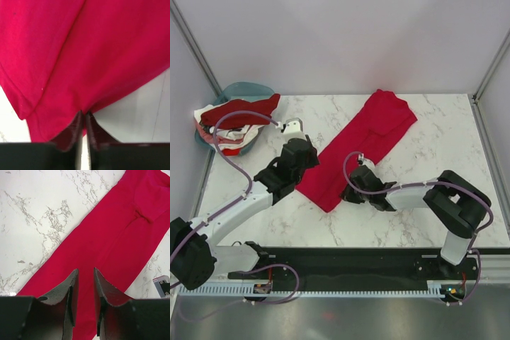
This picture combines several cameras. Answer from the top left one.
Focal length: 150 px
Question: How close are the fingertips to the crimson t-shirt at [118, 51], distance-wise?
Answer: About 6.8 centimetres

